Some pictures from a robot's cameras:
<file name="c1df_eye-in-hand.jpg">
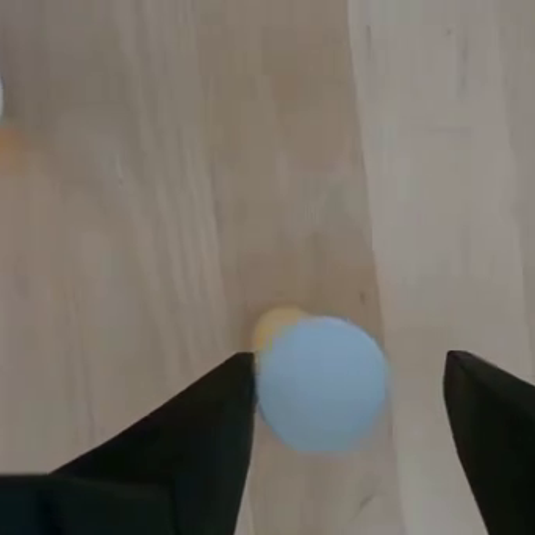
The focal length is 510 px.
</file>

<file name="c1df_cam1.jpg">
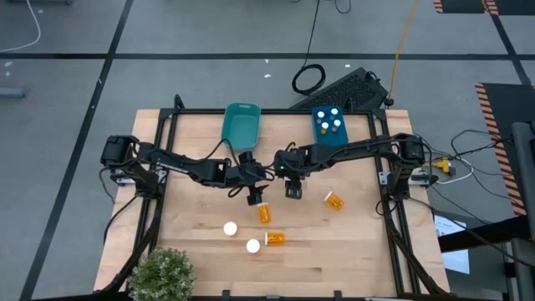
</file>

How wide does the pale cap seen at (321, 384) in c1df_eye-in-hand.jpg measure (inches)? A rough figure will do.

1 inch

